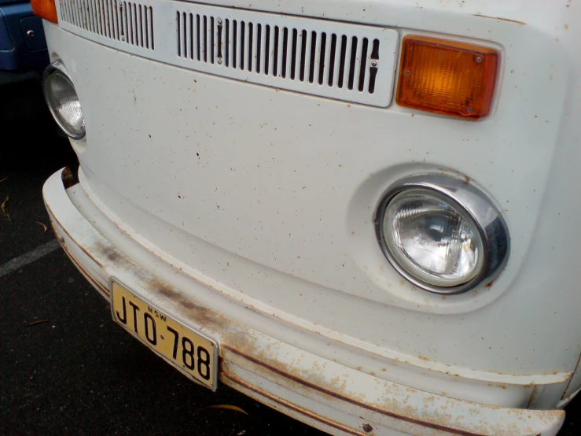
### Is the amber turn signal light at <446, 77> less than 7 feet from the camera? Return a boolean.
true

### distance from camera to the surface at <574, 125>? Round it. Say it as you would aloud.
four feet

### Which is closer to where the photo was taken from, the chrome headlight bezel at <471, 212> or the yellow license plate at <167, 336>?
the chrome headlight bezel

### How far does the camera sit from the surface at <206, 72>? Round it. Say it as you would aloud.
five feet

